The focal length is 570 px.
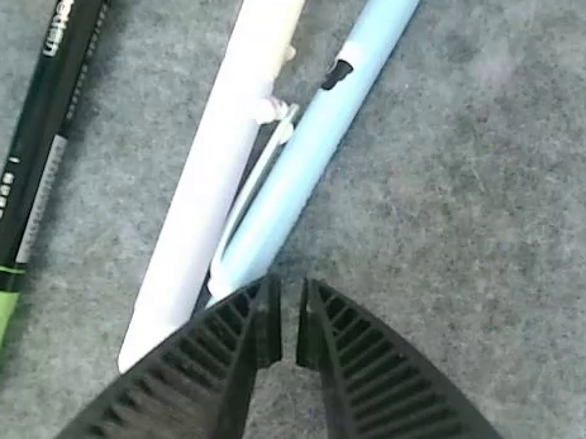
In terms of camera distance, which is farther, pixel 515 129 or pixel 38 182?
pixel 515 129

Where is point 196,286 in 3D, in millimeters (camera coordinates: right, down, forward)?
(-21, 14, 125)

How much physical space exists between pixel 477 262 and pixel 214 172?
68 mm

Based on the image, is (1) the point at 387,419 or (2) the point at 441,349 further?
(2) the point at 441,349

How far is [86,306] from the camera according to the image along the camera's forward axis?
0.131 m

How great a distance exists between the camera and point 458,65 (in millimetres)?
141

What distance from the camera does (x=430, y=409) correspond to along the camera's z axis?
8.9 centimetres

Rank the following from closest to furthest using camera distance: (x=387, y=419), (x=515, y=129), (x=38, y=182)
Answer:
(x=387, y=419) → (x=38, y=182) → (x=515, y=129)

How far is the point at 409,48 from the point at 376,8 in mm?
15

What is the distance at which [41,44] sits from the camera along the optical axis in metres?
0.131

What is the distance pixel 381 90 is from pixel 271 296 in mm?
59

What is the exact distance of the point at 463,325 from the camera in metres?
0.140

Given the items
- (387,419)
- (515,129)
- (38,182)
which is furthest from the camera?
(515,129)

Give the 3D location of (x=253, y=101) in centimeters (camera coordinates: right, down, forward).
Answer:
(-0.8, -2.5, 11.9)

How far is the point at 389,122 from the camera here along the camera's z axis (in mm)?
139

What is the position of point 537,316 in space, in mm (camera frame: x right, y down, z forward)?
(60, 24, 142)

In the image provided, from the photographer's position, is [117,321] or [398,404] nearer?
[398,404]

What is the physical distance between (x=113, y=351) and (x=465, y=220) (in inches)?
3.46

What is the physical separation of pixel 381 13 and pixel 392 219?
0.159ft

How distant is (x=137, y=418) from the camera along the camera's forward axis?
8.7 centimetres

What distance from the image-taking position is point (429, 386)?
3.66 inches

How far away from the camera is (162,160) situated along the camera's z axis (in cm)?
13.4

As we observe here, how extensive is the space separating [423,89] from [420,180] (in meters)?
0.023
